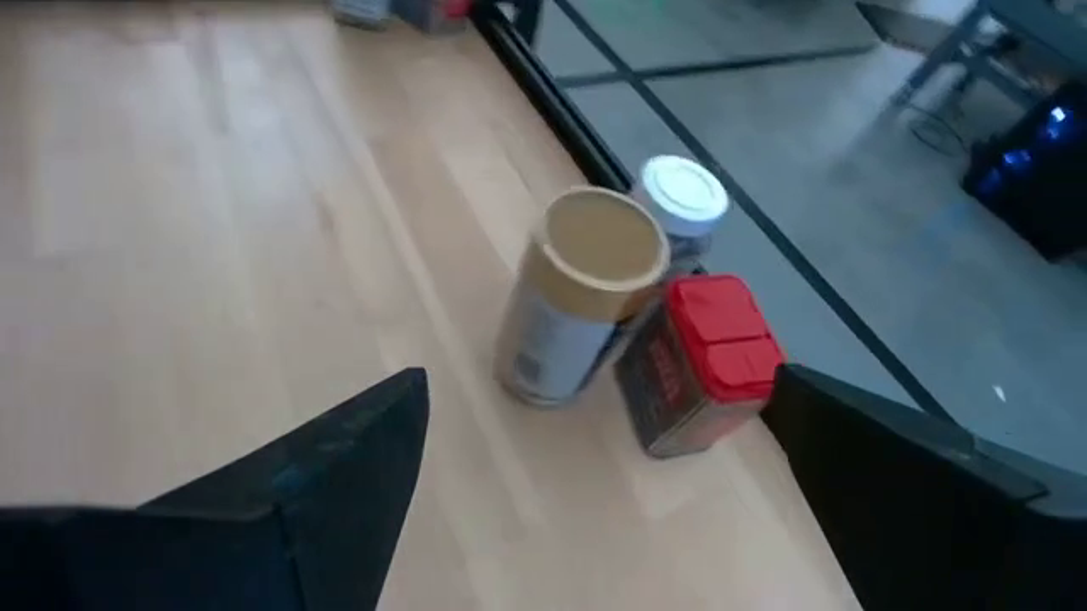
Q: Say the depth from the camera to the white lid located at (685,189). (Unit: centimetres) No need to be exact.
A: 27 centimetres, roughly.
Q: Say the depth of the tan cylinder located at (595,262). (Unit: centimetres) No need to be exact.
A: 24 centimetres, roughly.
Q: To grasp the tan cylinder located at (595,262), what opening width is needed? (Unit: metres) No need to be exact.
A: Roughly 0.05 metres.
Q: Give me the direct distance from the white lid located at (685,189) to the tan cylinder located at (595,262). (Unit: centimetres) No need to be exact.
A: Approximately 7 centimetres.
